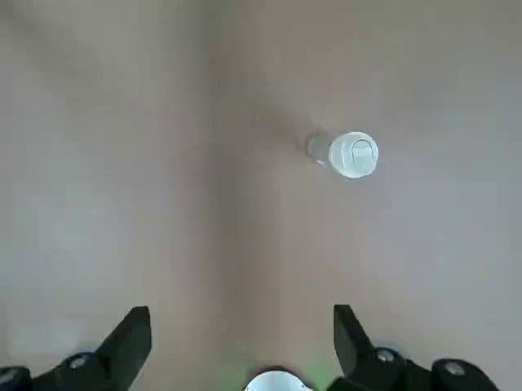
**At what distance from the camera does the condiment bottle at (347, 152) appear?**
0.40m.

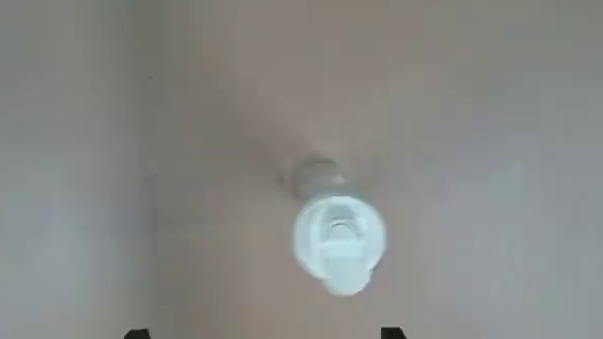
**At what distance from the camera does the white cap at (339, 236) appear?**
0.24m.

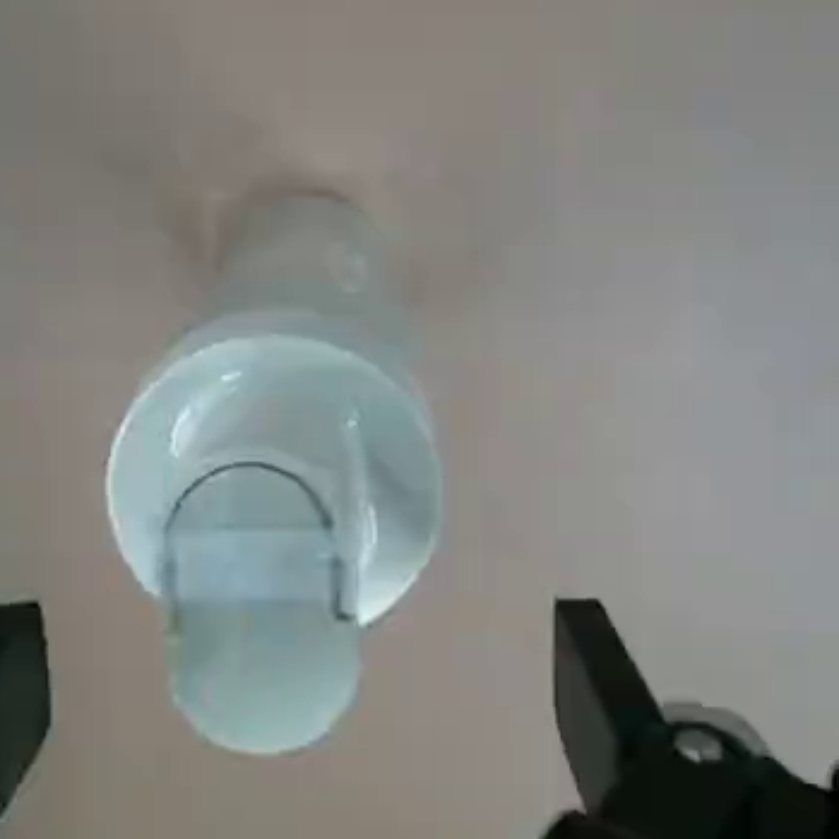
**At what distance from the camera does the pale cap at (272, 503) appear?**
0.14m.

